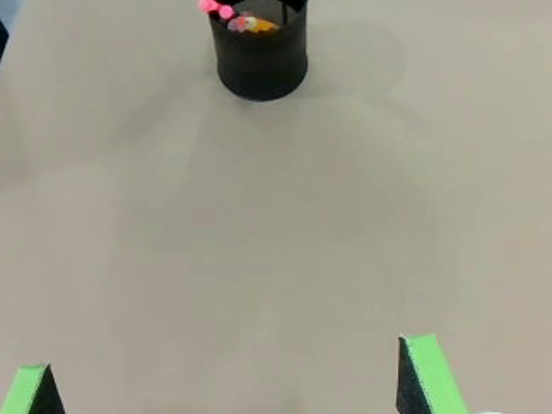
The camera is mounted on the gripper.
Comparing the cup seen at (262, 31) and pixel (380, 0), the smaller distance from the camera belongs to the cup seen at (262, 31).
The distance between the lens and pixel (317, 192) is 50.7 cm.
The camera sees pixel (320, 312) at a depth of 47.3 cm.
The camera is separated from pixel (137, 125) by 53.4 cm.
From the cup seen at (262, 31) to pixel (233, 320) it is 22.0 cm.
Taking depth into account, pixel (113, 255) and pixel (137, 125) are 12.0 cm apart.
